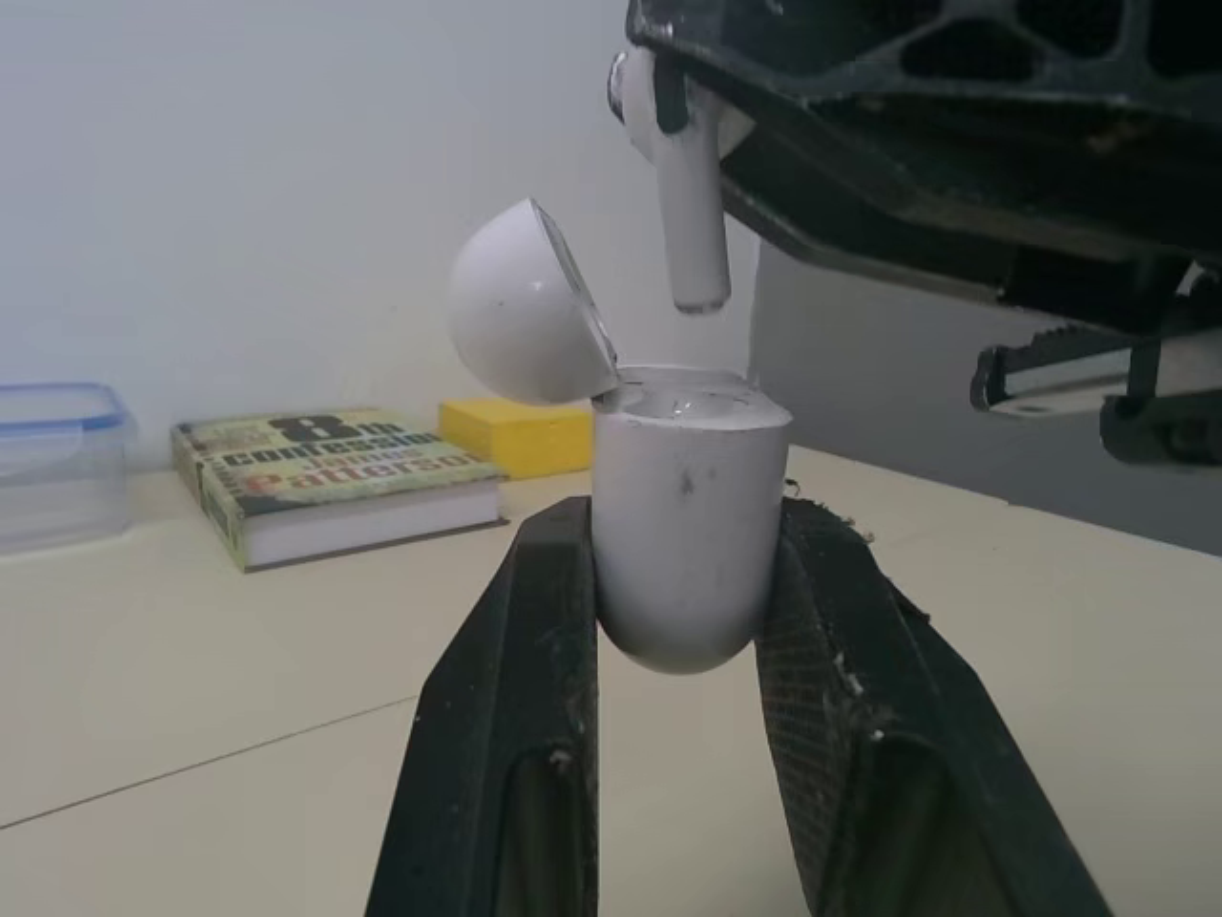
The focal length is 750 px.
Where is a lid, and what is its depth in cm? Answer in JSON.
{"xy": [527, 333], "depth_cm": 7.1}
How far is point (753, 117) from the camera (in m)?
0.068
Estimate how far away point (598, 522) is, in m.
0.081
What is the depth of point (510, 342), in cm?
7.2
